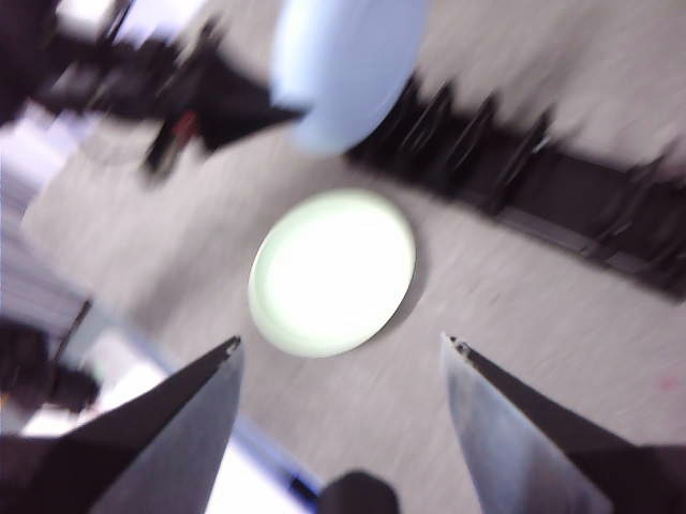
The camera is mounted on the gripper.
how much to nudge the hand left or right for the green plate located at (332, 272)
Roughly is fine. Just about 2 cm to the left.
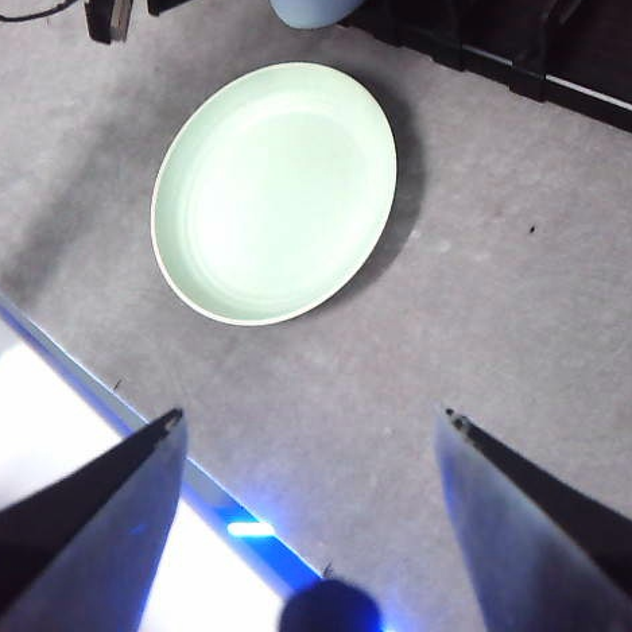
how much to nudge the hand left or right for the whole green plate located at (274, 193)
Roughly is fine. Just about 4 cm to the left.
